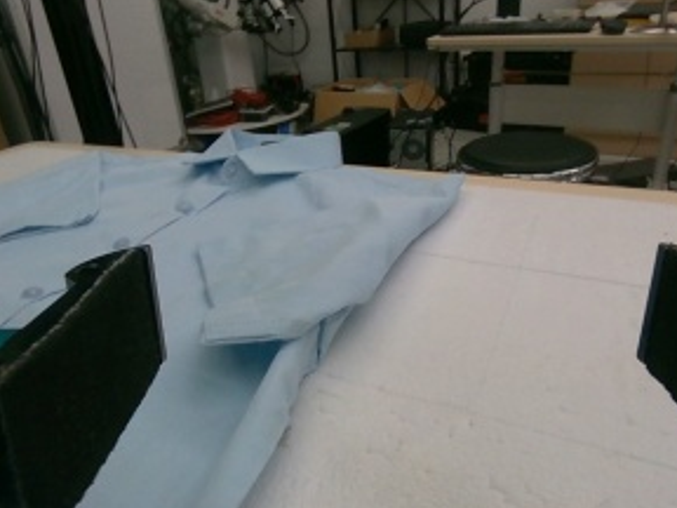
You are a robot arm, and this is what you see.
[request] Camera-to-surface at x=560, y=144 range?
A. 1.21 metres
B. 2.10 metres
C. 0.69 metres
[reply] A
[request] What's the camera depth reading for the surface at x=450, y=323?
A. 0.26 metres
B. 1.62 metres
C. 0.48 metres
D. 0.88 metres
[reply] A
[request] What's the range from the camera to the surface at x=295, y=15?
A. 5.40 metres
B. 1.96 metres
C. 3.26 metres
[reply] C
